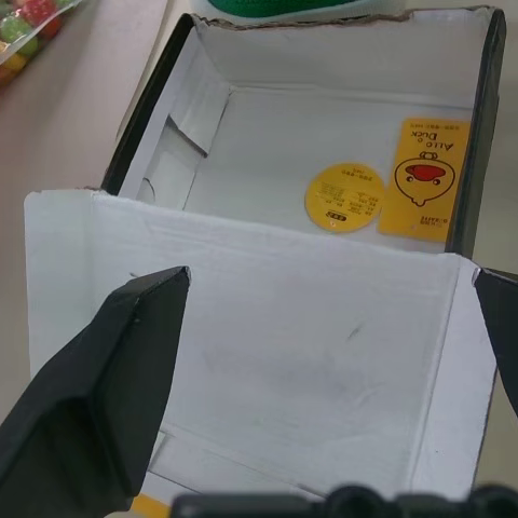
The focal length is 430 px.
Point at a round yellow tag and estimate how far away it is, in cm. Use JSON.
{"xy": [346, 196], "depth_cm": 24.2}
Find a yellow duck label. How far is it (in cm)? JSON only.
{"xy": [424, 178], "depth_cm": 23.4}
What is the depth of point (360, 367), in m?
0.17
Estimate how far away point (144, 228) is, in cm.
19.6
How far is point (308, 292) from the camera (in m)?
0.18
